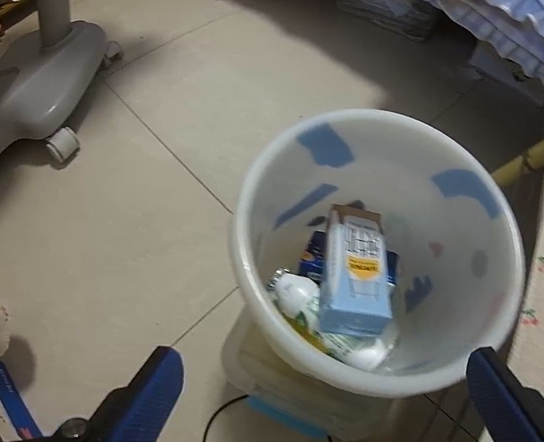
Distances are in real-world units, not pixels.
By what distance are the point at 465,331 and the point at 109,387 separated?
44.5 cm

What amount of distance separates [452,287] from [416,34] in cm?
79.6

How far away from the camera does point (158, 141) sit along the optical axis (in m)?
0.626

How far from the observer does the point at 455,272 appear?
26.2 centimetres

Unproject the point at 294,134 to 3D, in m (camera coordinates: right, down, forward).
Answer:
(0.013, -0.055, 0.222)

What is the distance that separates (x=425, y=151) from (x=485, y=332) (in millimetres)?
137

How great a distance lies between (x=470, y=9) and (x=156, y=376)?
626 mm

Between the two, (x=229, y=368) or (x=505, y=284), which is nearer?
(x=505, y=284)

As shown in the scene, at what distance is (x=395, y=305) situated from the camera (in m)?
0.362

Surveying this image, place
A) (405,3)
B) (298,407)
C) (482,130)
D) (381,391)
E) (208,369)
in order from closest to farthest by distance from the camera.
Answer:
(381,391) → (298,407) → (208,369) → (482,130) → (405,3)

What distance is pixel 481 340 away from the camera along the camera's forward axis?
174 millimetres

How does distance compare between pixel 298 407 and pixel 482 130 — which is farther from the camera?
pixel 482 130

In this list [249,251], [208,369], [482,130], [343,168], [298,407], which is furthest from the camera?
[482,130]

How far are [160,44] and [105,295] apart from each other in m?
0.608

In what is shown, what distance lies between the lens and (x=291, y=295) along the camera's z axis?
0.964ft

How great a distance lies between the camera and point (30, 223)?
0.545 metres

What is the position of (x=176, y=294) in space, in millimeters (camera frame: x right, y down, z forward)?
(-136, 100, 491)

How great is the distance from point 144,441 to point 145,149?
23.73 inches

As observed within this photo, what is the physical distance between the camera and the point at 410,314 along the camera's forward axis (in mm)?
337

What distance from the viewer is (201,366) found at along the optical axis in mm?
442

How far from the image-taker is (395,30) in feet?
2.677

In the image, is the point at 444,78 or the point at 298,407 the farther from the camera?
the point at 444,78

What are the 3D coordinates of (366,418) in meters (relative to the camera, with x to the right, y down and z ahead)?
(0.086, 0.189, 0.300)
